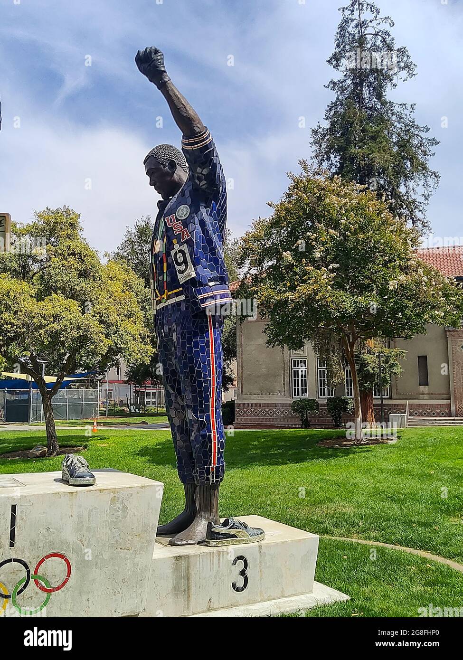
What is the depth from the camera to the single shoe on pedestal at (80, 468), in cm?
350.8
